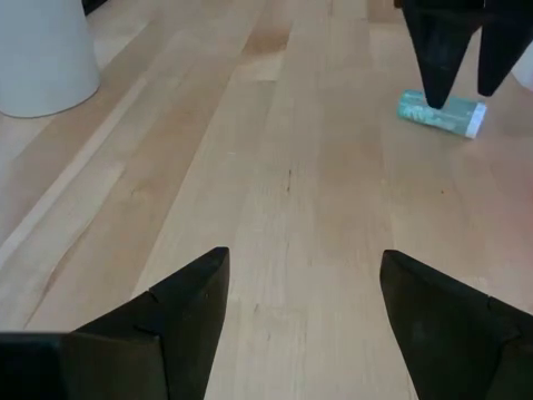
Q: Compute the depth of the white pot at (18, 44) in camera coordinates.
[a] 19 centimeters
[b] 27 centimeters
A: b
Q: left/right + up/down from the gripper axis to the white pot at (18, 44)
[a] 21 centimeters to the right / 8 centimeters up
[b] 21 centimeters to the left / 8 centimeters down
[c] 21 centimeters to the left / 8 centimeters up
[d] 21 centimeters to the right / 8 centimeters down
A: c
